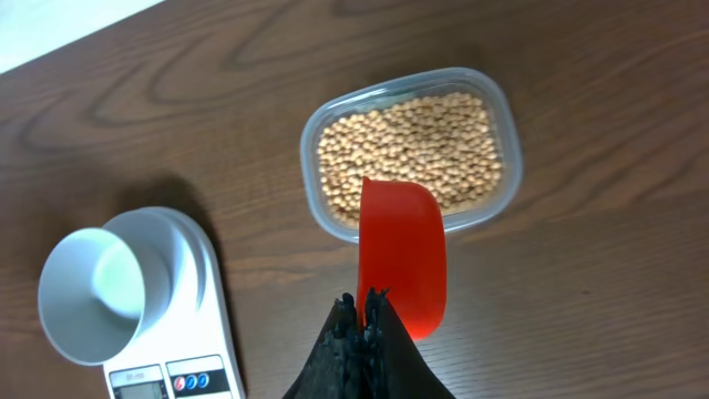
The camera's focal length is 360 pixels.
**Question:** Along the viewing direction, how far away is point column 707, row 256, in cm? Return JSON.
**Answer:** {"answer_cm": 27.8}

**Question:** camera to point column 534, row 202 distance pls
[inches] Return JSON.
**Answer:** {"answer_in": 12.2}

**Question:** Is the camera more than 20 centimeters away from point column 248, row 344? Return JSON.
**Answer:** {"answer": true}

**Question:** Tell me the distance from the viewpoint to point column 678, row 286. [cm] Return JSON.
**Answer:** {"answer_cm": 28.1}

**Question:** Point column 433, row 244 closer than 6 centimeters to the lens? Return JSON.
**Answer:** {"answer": false}

